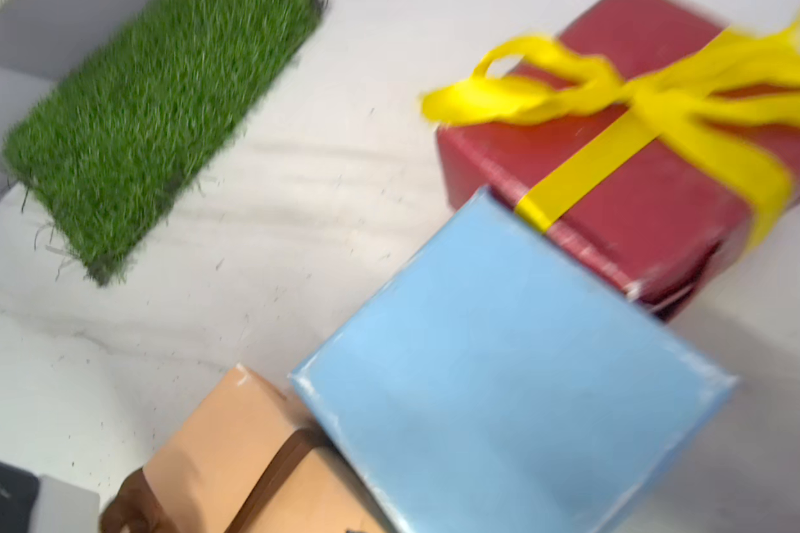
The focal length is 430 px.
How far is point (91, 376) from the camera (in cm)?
34.5
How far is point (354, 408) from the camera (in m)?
0.20
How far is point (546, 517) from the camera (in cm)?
16.1
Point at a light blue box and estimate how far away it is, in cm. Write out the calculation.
Location: (506, 399)
Edge pixels: (392, 520), (600, 281)
Size in the image = sqrt((600 - 392)^2 + (520 - 281)^2) = 317 px
Real size ≈ 12.8 cm
Depth = focal length * real size / size in the image = 430 * 12.8 / 317 = 17.4 cm
